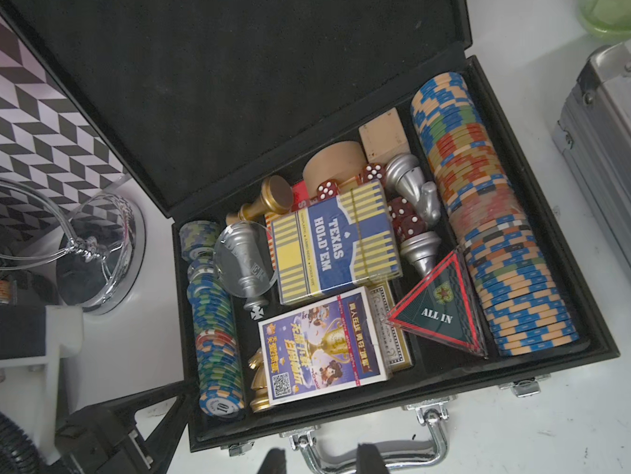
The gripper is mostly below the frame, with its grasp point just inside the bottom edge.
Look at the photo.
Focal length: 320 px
**Which way is the blue-yellow card box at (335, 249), left or right of the gripper jaws?**
right

**Which way is the end chip, left or right of the gripper jaws?**
left

**Which way is the triangular marker, left or right of the gripper jaws?**
right

